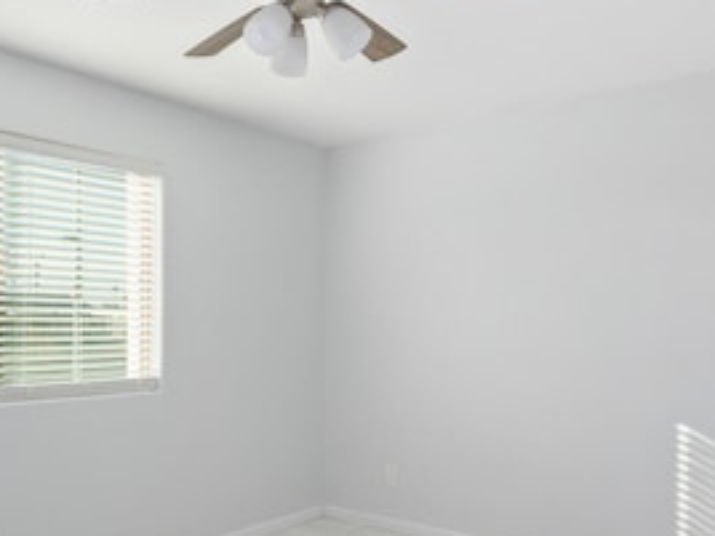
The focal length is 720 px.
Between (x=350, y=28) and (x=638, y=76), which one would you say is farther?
(x=638, y=76)

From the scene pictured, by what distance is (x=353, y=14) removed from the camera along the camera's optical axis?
2.12 meters

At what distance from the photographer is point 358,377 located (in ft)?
15.8

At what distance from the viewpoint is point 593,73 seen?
379 cm

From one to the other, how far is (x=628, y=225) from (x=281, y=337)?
6.72 feet

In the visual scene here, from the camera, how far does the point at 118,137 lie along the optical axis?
3571mm

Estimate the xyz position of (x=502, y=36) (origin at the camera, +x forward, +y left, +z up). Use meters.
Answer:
(3.23, -0.57, 0.95)

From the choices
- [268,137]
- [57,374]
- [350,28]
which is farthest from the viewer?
[268,137]

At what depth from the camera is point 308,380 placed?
4.81 meters

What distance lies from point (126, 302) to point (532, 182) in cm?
235

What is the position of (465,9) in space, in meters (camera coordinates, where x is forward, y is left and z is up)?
(2.94, -0.38, 0.97)

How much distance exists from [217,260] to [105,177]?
848 mm

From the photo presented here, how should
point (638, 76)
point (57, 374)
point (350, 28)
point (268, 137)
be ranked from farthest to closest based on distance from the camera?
point (268, 137)
point (638, 76)
point (57, 374)
point (350, 28)

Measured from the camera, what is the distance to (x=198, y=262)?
158 inches

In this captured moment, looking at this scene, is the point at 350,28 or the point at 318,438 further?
the point at 318,438

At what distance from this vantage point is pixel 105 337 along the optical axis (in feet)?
11.6

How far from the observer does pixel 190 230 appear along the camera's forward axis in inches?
156

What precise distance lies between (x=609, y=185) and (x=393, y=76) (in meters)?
1.30

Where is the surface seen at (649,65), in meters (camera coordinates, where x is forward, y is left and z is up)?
(3.72, -1.31, 0.92)

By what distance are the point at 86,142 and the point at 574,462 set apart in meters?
3.04

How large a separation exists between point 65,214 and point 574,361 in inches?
109

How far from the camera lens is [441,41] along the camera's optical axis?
3248 millimetres
